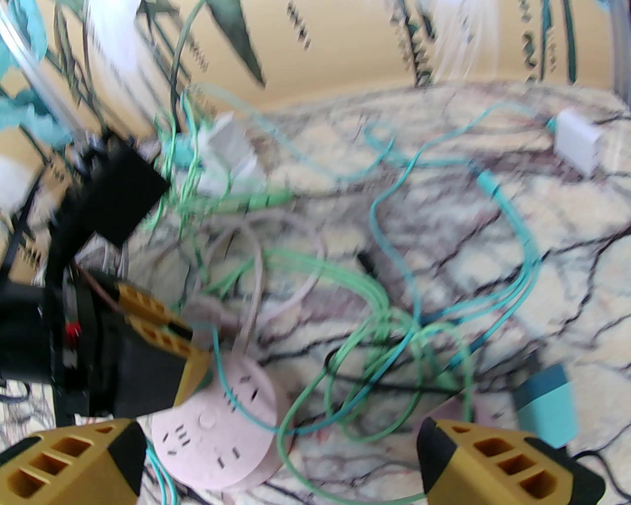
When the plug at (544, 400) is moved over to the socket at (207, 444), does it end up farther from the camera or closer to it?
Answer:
Farther
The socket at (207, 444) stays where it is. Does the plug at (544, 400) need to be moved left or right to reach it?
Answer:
Left
